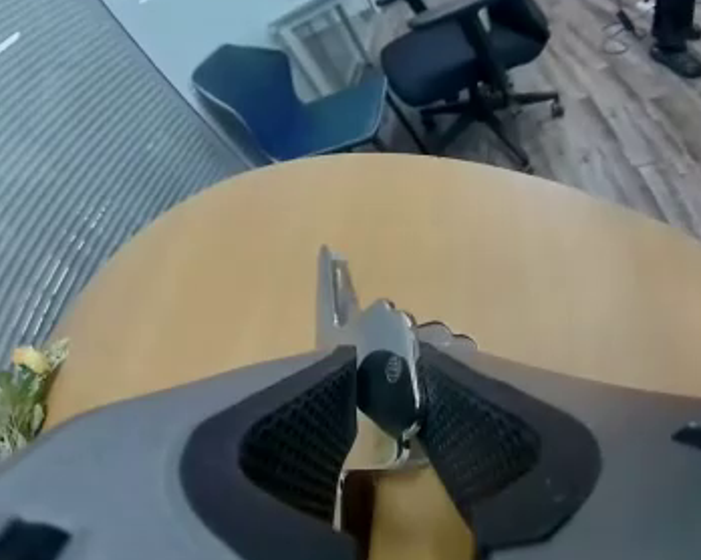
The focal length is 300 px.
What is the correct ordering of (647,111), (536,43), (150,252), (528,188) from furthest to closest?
(647,111)
(536,43)
(150,252)
(528,188)

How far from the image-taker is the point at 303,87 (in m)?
1.247

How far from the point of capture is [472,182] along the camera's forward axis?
166 mm

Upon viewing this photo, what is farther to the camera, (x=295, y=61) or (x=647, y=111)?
(x=295, y=61)

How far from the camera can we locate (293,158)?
0.928 m

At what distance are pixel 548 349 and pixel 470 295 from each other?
43 mm

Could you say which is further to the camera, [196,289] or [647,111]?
[647,111]

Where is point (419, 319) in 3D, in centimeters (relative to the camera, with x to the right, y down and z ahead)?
(3.3, 2.0, 14.9)

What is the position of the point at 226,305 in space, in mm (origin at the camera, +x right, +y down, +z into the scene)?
(-92, 21, 226)

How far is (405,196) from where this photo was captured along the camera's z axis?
188 millimetres

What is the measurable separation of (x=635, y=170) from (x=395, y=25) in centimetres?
236.9

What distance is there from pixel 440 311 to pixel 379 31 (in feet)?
9.634

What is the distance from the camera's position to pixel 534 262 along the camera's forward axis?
0.427ft

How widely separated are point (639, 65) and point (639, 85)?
0.169m

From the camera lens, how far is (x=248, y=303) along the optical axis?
21.5 cm

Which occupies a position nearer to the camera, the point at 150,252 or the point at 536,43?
the point at 150,252

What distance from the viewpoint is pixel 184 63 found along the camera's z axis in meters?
0.714

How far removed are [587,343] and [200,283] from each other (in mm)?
272

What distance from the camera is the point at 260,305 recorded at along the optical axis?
0.685 ft

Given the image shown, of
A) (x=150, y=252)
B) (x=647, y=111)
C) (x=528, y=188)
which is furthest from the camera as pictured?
(x=647, y=111)

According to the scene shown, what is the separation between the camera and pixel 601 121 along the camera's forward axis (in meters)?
0.820

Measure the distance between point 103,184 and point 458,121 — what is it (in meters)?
1.203

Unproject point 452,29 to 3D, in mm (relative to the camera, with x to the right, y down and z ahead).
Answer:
(352, -848, 773)
